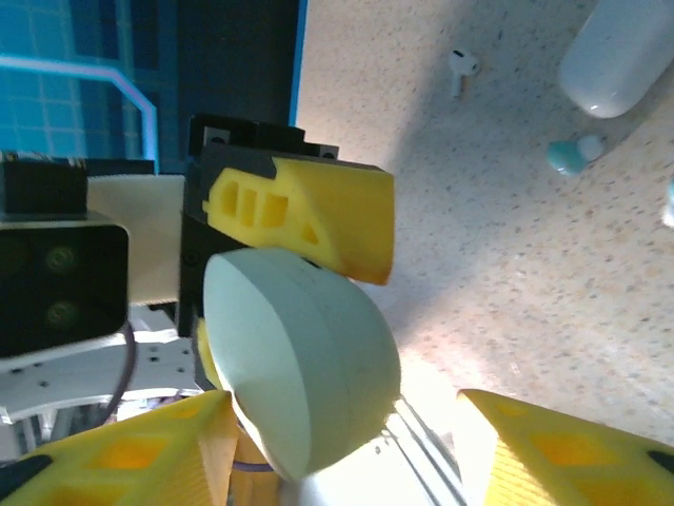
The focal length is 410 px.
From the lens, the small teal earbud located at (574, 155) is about 21 centimeters away.
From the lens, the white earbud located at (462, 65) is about 28 centimeters away.
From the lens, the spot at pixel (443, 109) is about 31 centimeters away.
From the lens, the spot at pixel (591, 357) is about 21 centimeters away.
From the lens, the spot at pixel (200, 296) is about 16 centimeters away.
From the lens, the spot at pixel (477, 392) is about 9 centimeters away.
